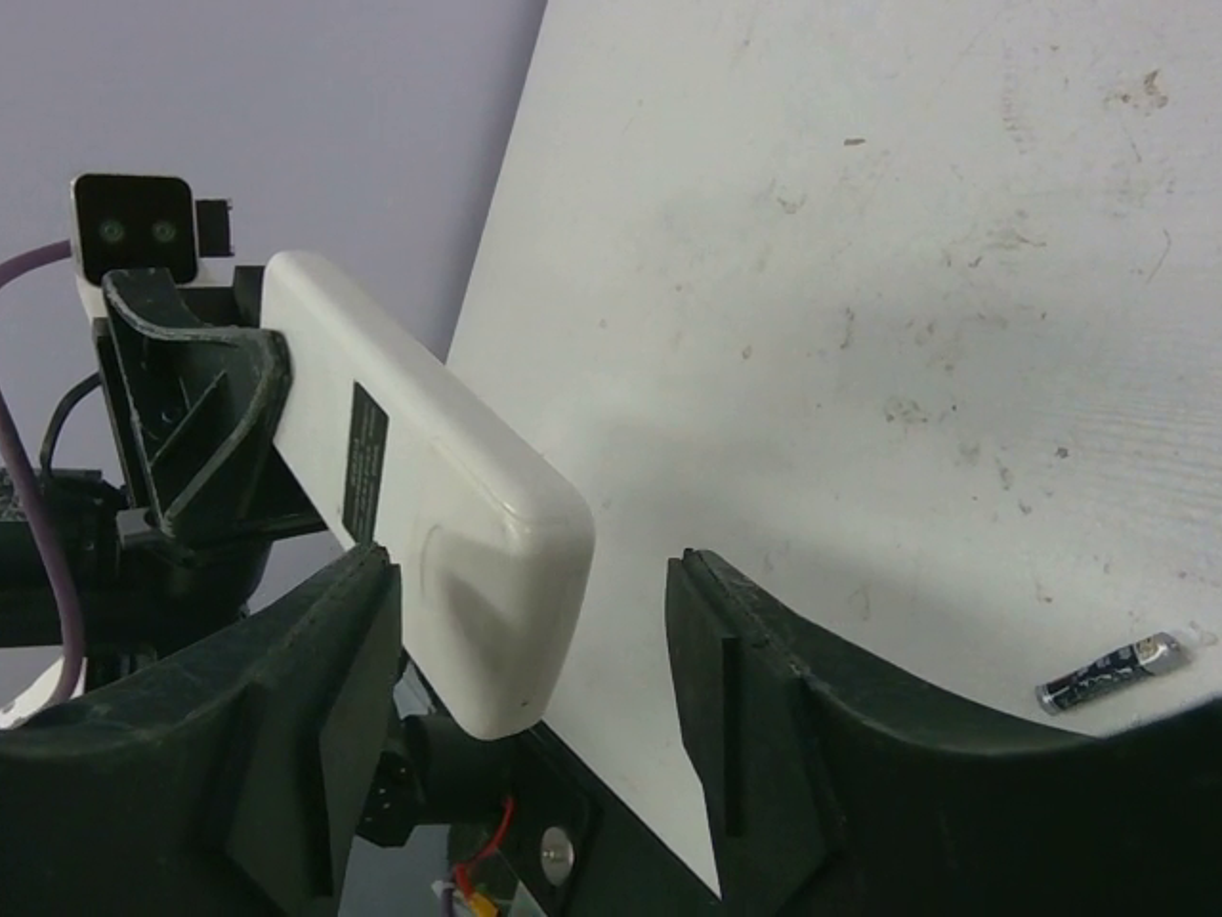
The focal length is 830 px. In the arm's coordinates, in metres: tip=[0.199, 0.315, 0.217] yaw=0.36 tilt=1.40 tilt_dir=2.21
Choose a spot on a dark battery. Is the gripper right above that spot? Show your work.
Dark battery: pixel (1142, 660)
Where the gripper would land: (532, 558)
Error right in the picture ≈ 0.013 m
Error up in the picture ≈ -0.005 m
Picture right, in the arm's axes = (cos(yaw), sin(yaw)) = (cos(0.36), sin(0.36)) = (0.936, 0.352)
Picture up, in the arm's axes = (-sin(yaw), cos(yaw)) = (-0.352, 0.936)
Move = error right · picture right + error up · picture up = 0.013 · (0.936, 0.352) + (-0.005) · (-0.352, 0.936) = (0.014, 0.000) m
Goal = tip + move = (0.199, 0.315) + (0.014, 0.000) = (0.213, 0.315) m
Distance to move = √(0.014² + 0.000²) = 0.014 m
Lined up (within 0.02 m)? 0.014 < 0.02, so yes
